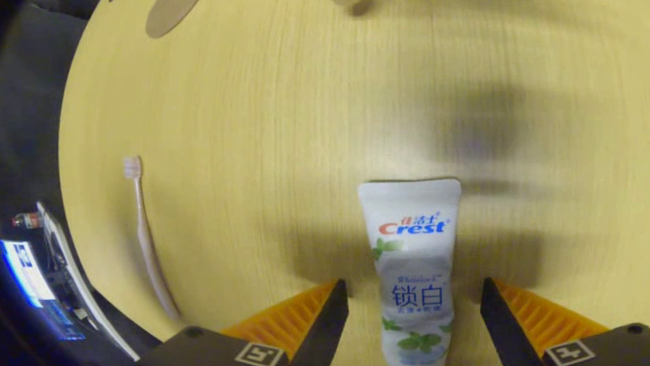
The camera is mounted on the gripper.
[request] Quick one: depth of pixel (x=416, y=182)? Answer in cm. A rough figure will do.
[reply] 13
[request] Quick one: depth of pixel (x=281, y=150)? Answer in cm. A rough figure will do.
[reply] 16
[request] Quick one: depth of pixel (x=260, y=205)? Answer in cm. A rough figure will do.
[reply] 17
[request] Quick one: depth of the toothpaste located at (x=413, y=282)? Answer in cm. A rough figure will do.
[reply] 13
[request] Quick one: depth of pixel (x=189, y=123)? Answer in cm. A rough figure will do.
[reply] 19
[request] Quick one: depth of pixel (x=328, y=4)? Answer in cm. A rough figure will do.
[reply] 15
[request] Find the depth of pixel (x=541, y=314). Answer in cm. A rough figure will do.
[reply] 8
